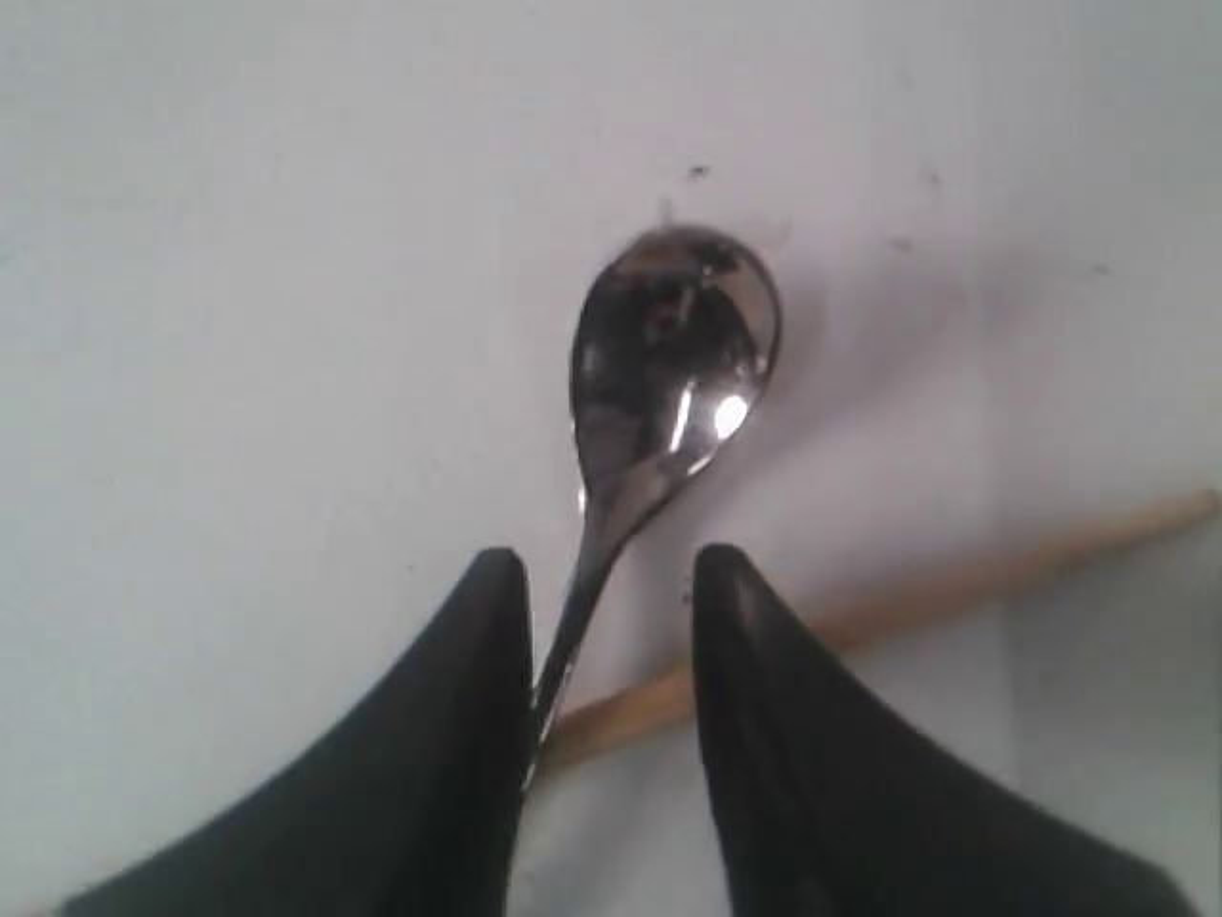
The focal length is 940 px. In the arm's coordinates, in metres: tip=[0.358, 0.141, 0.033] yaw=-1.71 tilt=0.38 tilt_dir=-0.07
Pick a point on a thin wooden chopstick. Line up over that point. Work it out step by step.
Thin wooden chopstick: at (953, 579)
Going straight down, the gripper lands at: (606, 623)
Offset right in the picture ≈ 0.055 m
Offset up in the picture ≈ 0.008 m
Picture right, in the arm's axes = (cos(yaw), sin(yaw)) = (cos(-1.71), sin(-1.71)) = (-0.139, -0.990)
Picture up, in the arm's axes = (-sin(yaw), cos(yaw)) = (0.990, -0.139)
Move = offset right × picture right + offset up × picture up = 0.055 × (-0.139, -0.990) + 0.008 × (0.990, -0.139) = (0.000, -0.056) m
New position = tip + move = (0.358, 0.141) + (0.000, -0.056) = (0.358, 0.085) m
Length of the move = √(0.000² + (-0.056)²) = 0.056 m
Lined up before the move (within 0.02 m)? 0.056 ≥ 0.02, so no
